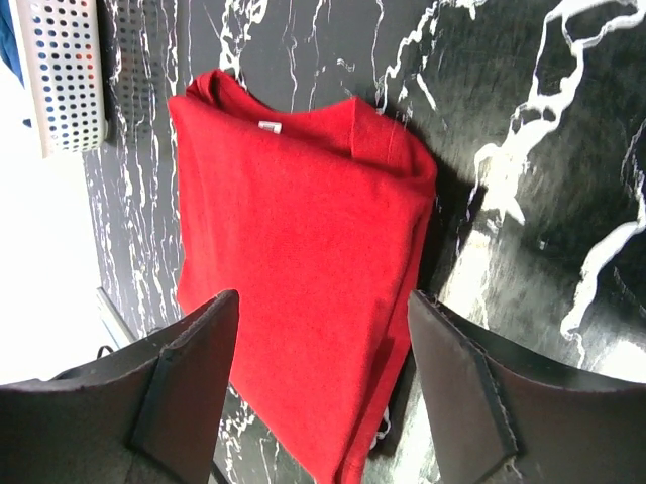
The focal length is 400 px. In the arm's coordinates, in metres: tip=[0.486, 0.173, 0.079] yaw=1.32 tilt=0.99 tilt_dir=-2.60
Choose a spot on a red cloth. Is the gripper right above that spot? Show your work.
Red cloth: pixel (306, 217)
Going straight down, the gripper lands at: (392, 273)
Gap right in the picture ≈ -0.058 m
Gap up in the picture ≈ 0.018 m
Picture right, in the arm's axes = (cos(yaw), sin(yaw)) = (cos(1.32), sin(1.32)) = (0.248, 0.969)
Picture up, in the arm's axes = (-sin(yaw), cos(yaw)) = (-0.969, 0.248)
Move = gap right × picture right + gap up × picture up = -0.058 × (0.248, 0.969) + 0.018 × (-0.969, 0.248) = (-0.032, -0.052) m
Target = tip + move = (0.486, 0.173) + (-0.032, -0.052) = (0.454, 0.121) m
Length of the move = √((-0.032)² + (-0.052)²) = 0.061 m
Lined up (within 0.02 m)? 0.061 ≥ 0.02, so no
